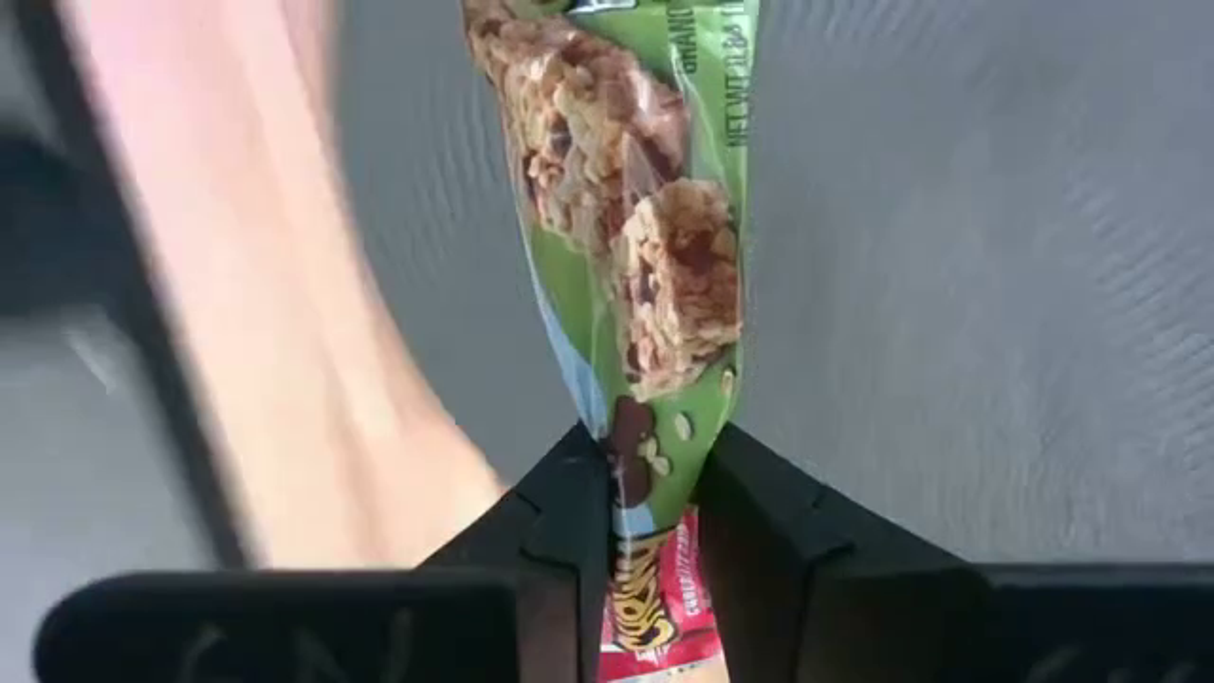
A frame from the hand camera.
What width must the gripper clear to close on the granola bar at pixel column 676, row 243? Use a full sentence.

The physical width of the granola bar at pixel column 676, row 243 comes out to 0.015 m.

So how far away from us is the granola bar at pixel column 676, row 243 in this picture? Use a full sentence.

The estimated depth of the granola bar at pixel column 676, row 243 from the camera is 0.076 m.

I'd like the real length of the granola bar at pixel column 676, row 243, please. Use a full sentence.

The real-world length of the granola bar at pixel column 676, row 243 comes to approximately 0.026 m.

